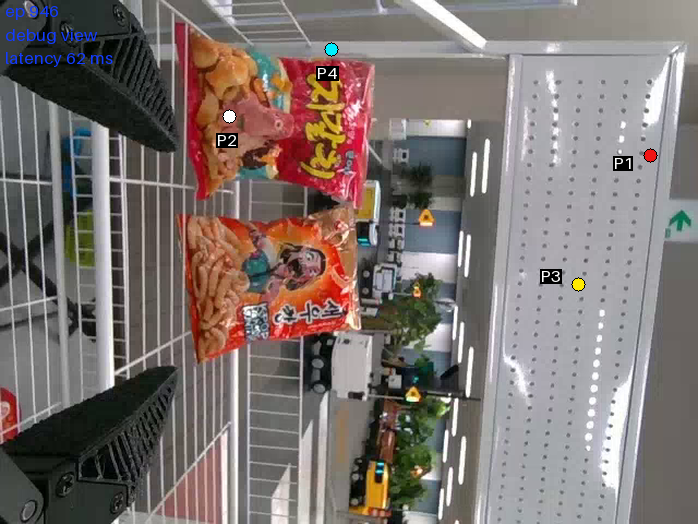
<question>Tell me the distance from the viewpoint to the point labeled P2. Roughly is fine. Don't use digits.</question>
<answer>Seventeen inches.</answer>
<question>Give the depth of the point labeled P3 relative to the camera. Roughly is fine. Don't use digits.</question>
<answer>Twenty-one inches.</answer>
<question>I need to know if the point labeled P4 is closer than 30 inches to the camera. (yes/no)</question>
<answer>Yes.</answer>
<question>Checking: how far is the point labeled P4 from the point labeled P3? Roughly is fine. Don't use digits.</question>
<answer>Sixteen inches.</answer>
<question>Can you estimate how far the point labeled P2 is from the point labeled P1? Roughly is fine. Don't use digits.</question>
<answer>Nineteen inches.</answer>
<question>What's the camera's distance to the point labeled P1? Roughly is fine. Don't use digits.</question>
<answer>Nineteen inches.</answer>
